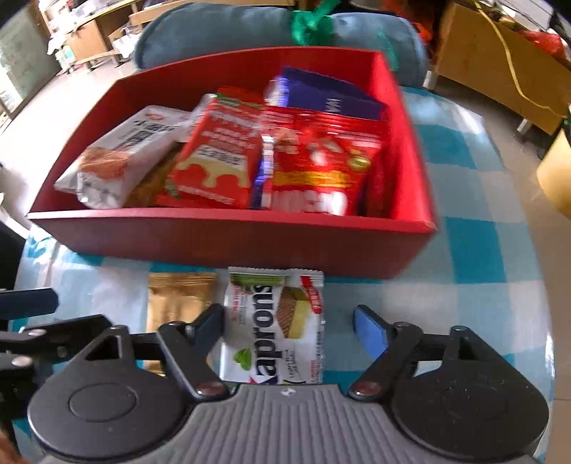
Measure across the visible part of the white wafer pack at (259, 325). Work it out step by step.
Physical size: about 5.0 cm
Opposite edges: (224, 324), (323, 328)
Apparent size = sqrt((323 - 224)^2 + (328 - 324)^2) = 99 px
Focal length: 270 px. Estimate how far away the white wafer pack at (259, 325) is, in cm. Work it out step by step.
Distance from the camera = focal length * physical size / apparent size = 270 * 5.0 / 99 = 13.6 cm
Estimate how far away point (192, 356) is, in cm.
7.0
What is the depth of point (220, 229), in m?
0.12
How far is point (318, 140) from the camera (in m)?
0.14
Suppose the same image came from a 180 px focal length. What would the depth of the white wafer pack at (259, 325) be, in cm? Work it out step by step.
Distance from the camera = focal length * physical size / apparent size = 180 * 5.0 / 99 = 9.1 cm
